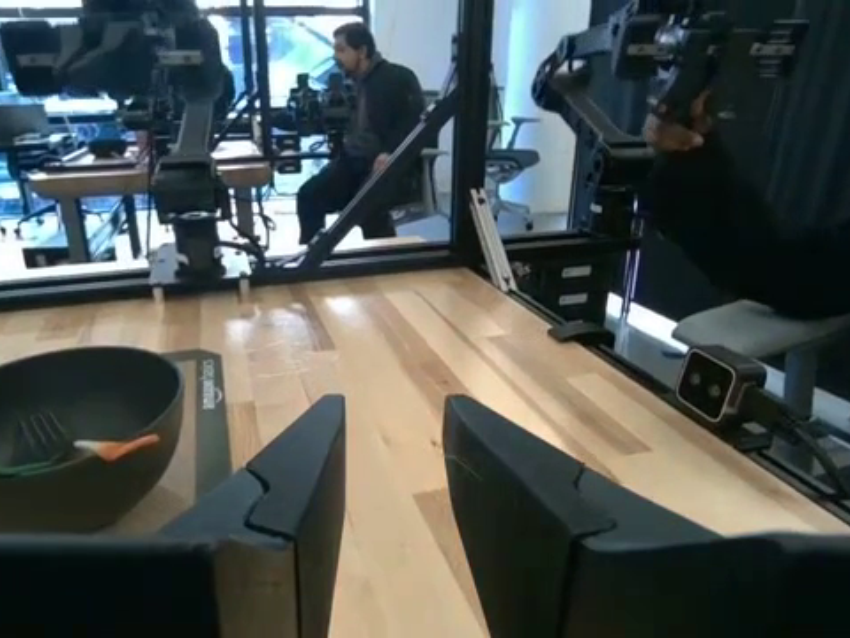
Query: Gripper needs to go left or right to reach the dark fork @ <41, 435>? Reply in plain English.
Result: Going by the photo, left.
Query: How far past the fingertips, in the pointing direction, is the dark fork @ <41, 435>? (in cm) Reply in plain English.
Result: It's 23.8cm.
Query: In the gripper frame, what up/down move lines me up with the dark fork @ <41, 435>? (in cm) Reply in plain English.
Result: Shift 14.5cm down.
